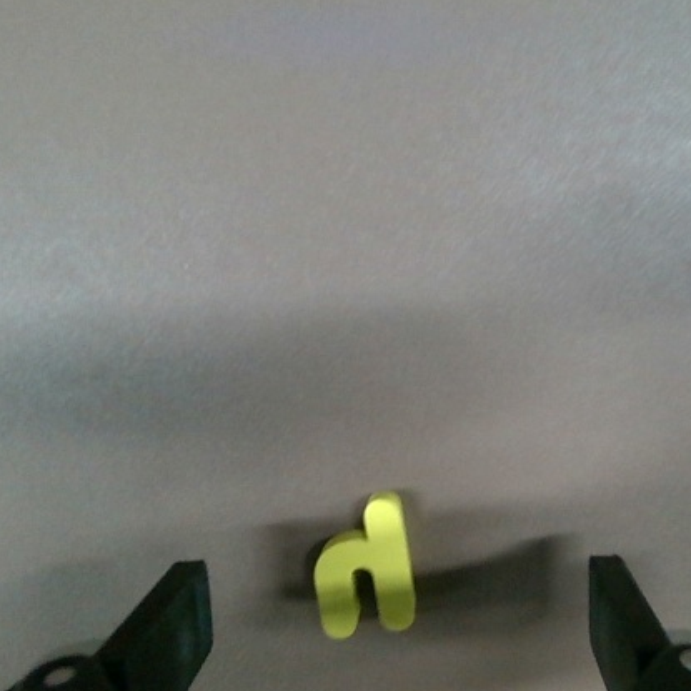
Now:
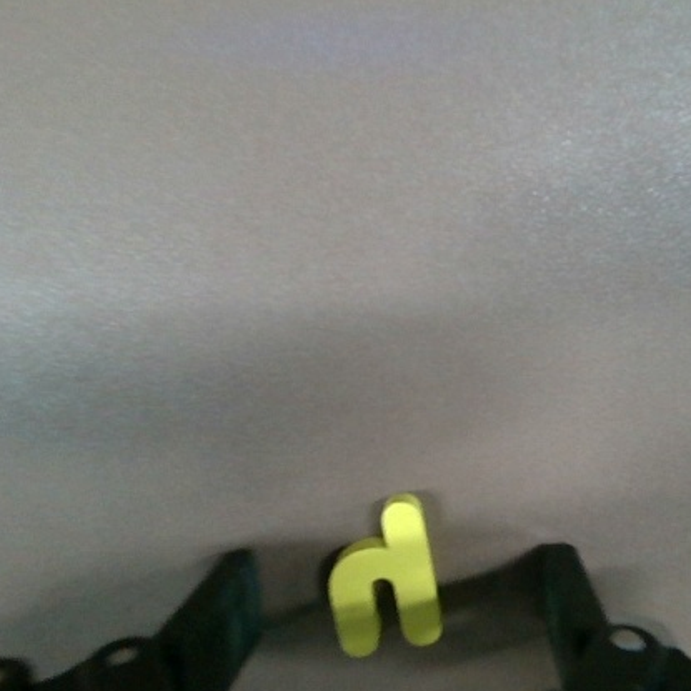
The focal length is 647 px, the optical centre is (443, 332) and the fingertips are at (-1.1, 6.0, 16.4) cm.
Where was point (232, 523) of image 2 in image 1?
[225, 513]
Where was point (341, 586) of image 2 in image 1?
[324, 574]
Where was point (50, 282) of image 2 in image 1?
[72, 286]
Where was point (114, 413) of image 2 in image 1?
[124, 409]
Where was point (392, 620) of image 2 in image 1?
[370, 606]
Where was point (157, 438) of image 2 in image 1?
[163, 432]
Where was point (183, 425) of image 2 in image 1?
[186, 422]
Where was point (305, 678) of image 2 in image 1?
[289, 654]
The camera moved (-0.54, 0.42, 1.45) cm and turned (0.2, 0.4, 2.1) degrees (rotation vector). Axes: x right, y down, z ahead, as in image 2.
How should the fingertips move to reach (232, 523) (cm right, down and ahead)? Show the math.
In image 1: (225, 513)
Lens distortion: small
Without the rotation = (225, 513) rotated by (-0.2, -0.4, -2.1) degrees = (227, 524)
Disparity in x = 227 - 232 = -5 px, too small to triangulate
Depth ≈ 15.0 cm
Right of the camera = (x - centre x) * depth / focal length = (232 - 443) * 15.0 / 647 = -4.9 cm
Down from the camera = (y - centre y) * depth / focal length = (523 - 332) * 15.0 / 647 = 4.4 cm
From the fingertips = (right, down, depth) - fingertips = (-4.9, 4.4, 15.0) - (-1.1, 6.0, 16.4) = (-3.8, -1.6, -1.4) cm
Would closing now pinch that exact spot? maybe
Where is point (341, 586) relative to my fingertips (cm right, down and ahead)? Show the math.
In image 1: (324, 574)
Lens distortion: small
Without the rotation = (324, 574) rotated by (-0.2, -0.4, -2.1) degrees = (328, 581)
Disparity in x = 328 - 341 = -13 px
Pixels from centre = 328 - 443 = -115 px
Depth = (focal length * move right - pixels from centre * move ahead) / disparity = (647 * (-0.54) - (-115) * 1.45) / (-13) = (-349.38 - (-166.75)) / (-13) = -182.63 / (-13) = 14.0 cm
Right of the camera = (x - centre x) * depth / focal length = (341 - 443) * 14.0 / 647 = -2.2 cm
Down from the camera = (y - centre y) * depth / focal length = (586 - 332) * 14.0 / 647 = 5.5 cm
From the fingertips = (right, down, depth) - fingertips = (-2.2, 5.5, 14.0) - (-1.1, 6.0, 16.4) = (-1.1, -0.5, -2.4) cm
Would closing now pinch that exact spot? yes
